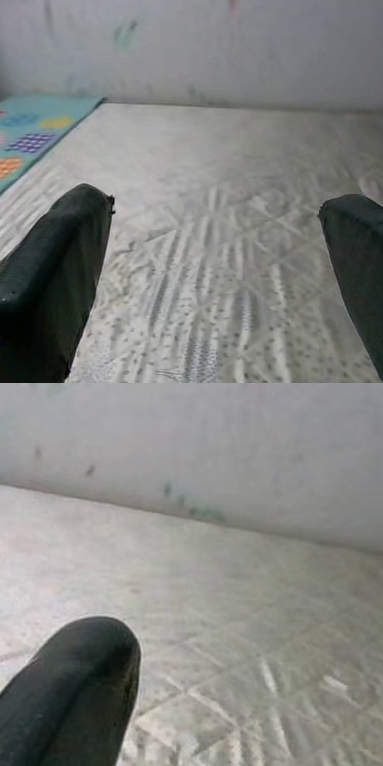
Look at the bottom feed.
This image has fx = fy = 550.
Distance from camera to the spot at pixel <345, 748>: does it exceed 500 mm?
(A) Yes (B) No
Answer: (A)
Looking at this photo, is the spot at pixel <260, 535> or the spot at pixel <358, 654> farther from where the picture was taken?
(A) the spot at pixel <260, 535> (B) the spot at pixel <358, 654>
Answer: (A)
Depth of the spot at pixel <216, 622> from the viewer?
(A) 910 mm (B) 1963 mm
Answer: (A)
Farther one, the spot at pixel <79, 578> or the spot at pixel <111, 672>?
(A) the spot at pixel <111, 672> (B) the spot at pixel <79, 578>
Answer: (B)
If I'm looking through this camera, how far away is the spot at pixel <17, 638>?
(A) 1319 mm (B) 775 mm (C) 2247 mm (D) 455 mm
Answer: (B)
